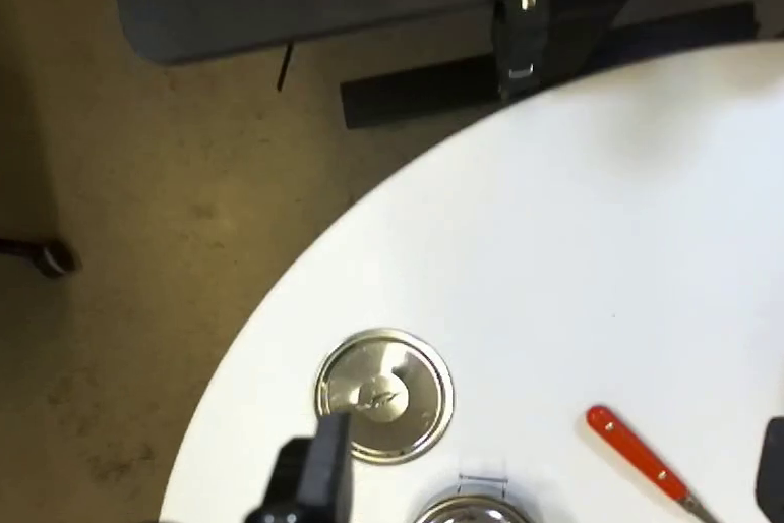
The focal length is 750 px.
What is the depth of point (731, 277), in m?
0.498
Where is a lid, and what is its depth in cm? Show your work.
Location: (382, 376)
Edge pixels: (341, 345), (432, 444)
Size in the image = √((432 − 341)² + (444 − 345)²) = 134 px
Real size ≈ 9.7 cm
Depth = focal length × real size / size in the image = 750 × 9.7 / 134 = 54.3 cm
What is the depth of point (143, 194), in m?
1.454
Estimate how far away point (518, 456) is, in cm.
53.3
